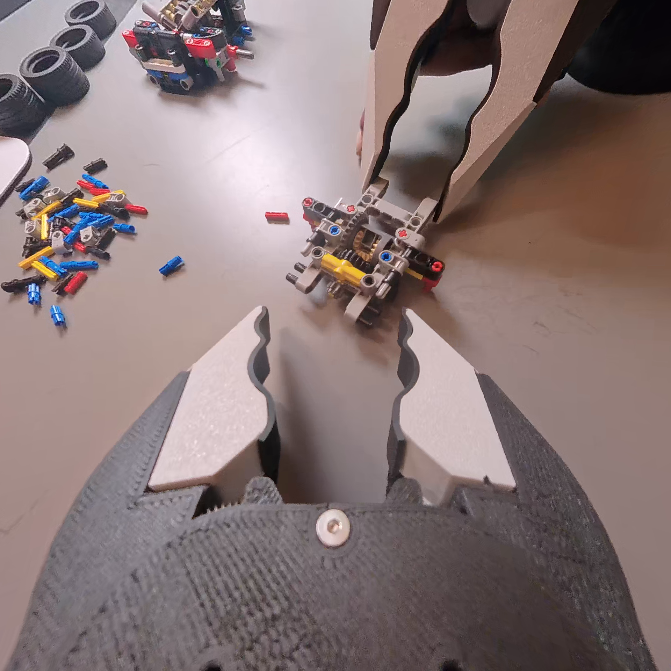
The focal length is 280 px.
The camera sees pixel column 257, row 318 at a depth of 119 mm.
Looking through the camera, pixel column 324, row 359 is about 157 mm away.
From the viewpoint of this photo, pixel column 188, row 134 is 227 mm away.
